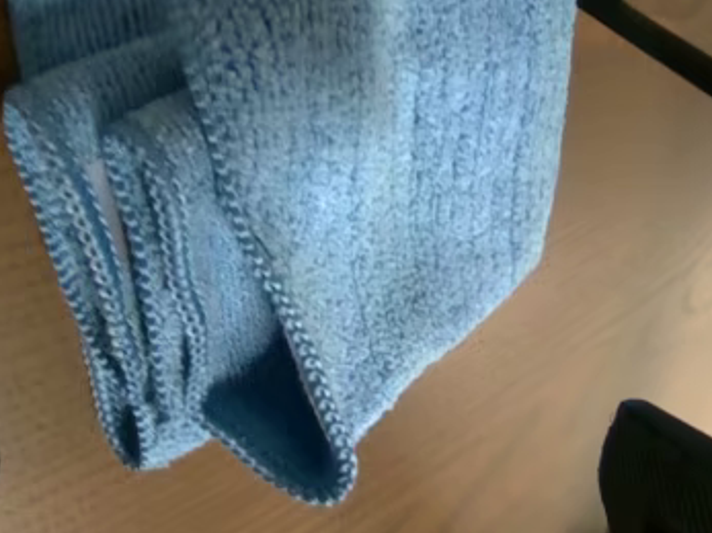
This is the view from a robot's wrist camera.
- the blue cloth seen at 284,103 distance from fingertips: 2.3 inches
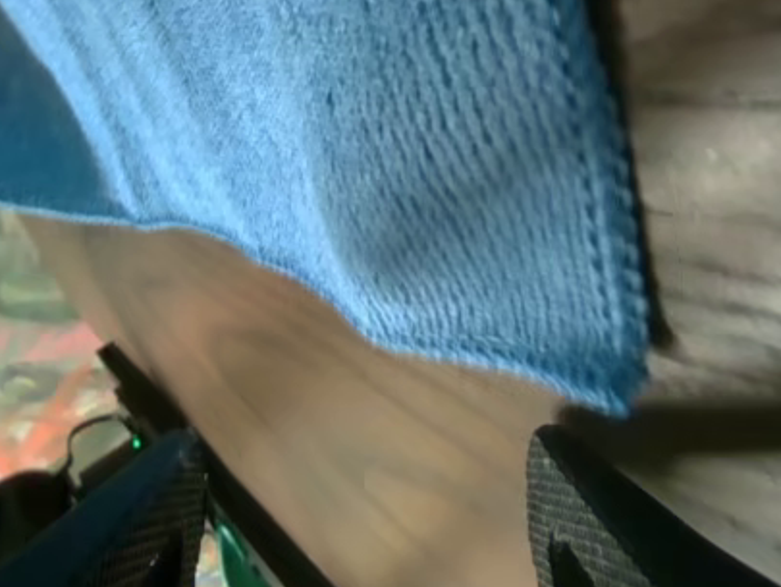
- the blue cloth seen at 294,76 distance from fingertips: 2.4 inches
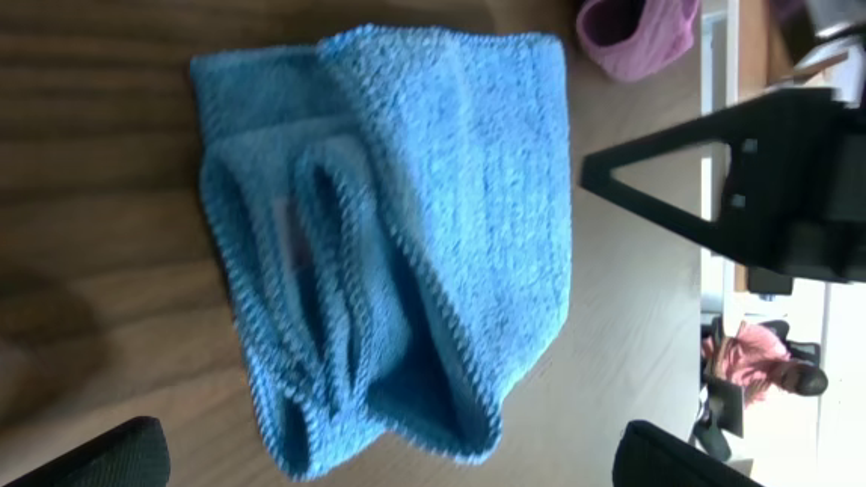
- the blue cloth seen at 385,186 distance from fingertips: 2.4 inches
